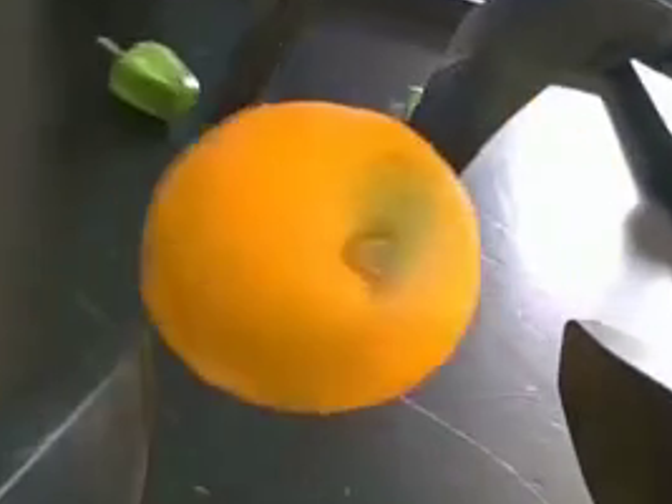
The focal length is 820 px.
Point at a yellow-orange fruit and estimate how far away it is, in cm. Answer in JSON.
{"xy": [310, 255], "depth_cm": 14.4}
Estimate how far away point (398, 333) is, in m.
0.147
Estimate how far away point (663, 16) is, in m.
0.157
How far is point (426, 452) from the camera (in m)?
0.306
